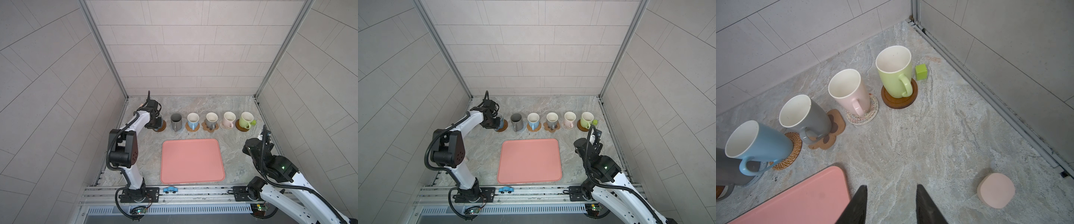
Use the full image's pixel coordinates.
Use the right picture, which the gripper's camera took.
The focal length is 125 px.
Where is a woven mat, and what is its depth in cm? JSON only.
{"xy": [869, 114], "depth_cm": 36.3}
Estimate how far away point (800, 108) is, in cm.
32.4
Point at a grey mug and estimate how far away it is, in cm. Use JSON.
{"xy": [807, 116], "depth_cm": 27.5}
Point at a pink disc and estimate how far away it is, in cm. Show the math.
Location: (996, 191)
Endpoints: (985, 204), (1007, 176)
Size in the image = √((1007 - 985)² + (204 - 176)²) = 36 px
Actual size ≈ 6.1 cm
Distance from the camera = focal length · actual size / size in the image = 125 · 6.1 / 36 = 21.2 cm
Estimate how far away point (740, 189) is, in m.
0.35
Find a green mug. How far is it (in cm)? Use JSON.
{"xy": [895, 73], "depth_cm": 27.1}
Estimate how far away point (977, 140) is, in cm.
28.3
